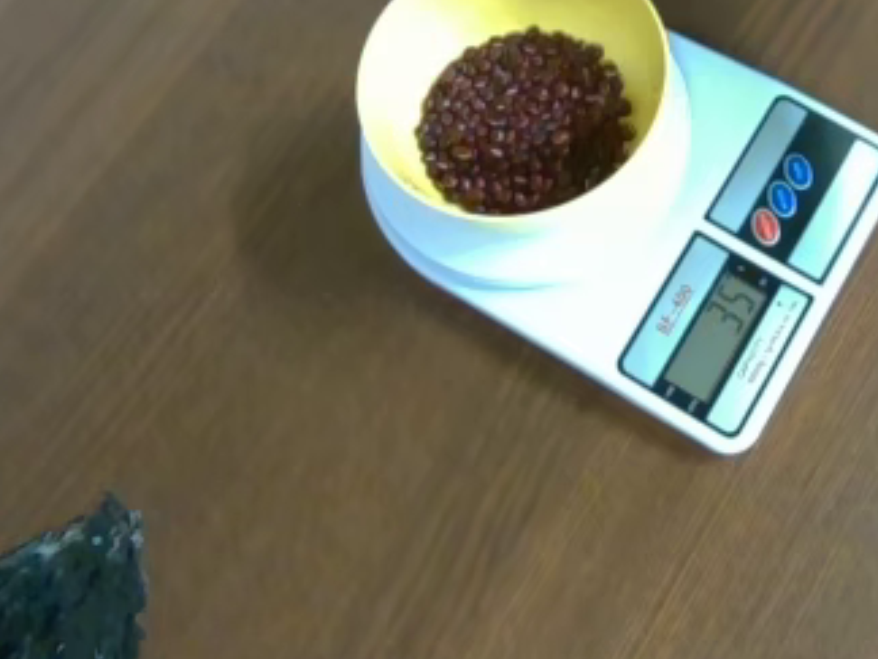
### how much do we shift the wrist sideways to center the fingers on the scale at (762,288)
3.2 inches right

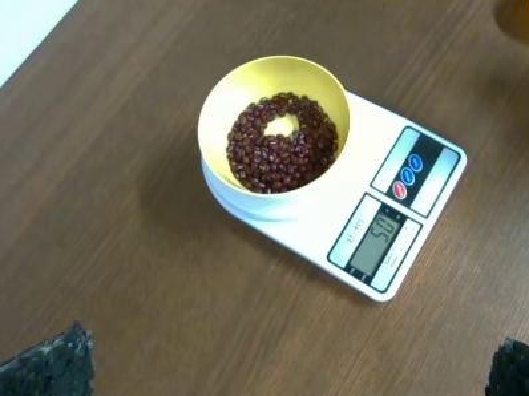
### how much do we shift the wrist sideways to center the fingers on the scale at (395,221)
3.2 inches right

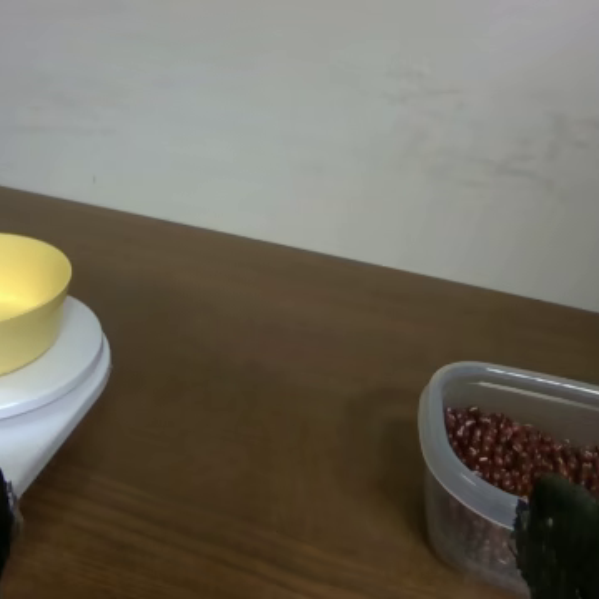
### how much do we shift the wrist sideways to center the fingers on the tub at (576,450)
7.0 inches right

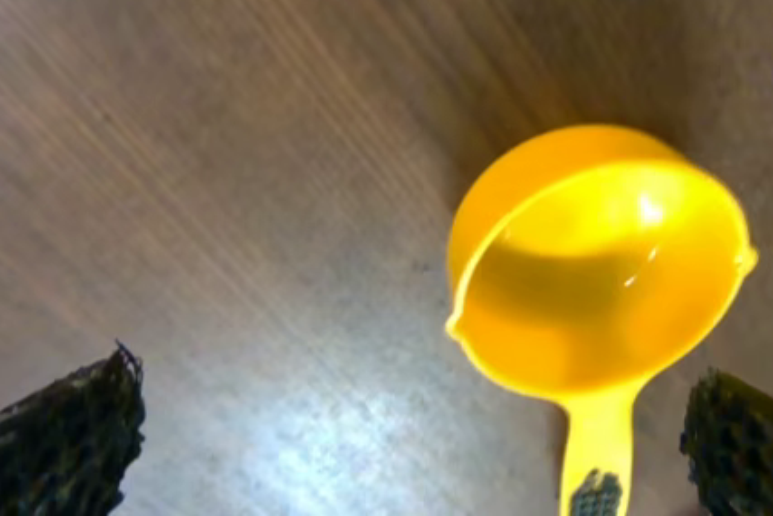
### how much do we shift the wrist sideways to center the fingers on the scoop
1.8 inches right

